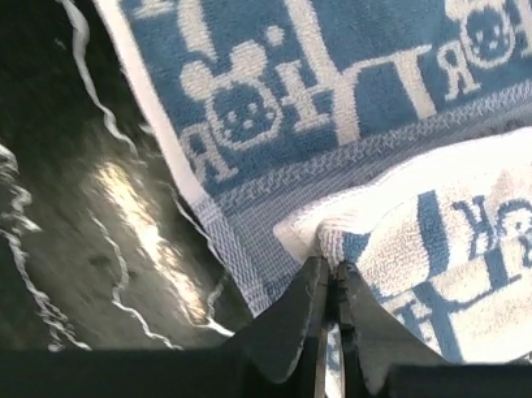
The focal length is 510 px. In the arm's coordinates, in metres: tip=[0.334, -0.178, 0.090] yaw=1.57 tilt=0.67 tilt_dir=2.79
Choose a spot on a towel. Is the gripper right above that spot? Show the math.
Towel: pixel (310, 40)
Where the gripper would land: (333, 274)
Error right in the picture ≈ 0.008 m, after correcting for the viewing angle (in raw pixels, the point is left of the landing spot)
Error up in the picture ≈ 0.072 m
Picture right, in the arm's axes = (cos(yaw), sin(yaw)) = (cos(1.57), sin(1.57)) = (0.001, 1.000)
Picture up, in the arm's axes = (-sin(yaw), cos(yaw)) = (-1.000, 0.001)
Move = error right * picture right + error up * picture up = 0.008 * (0.001, 1.000) + 0.072 * (-1.000, 0.001) = (-0.072, 0.008) m
New position = tip + move = (0.334, -0.178) + (-0.072, 0.008) = (0.262, -0.170) m
Distance to move = sqrt((-0.072)^2 + 0.008^2) = 0.072 m
Lined up (within 0.02 m)? 0.072 >= 0.02, so no
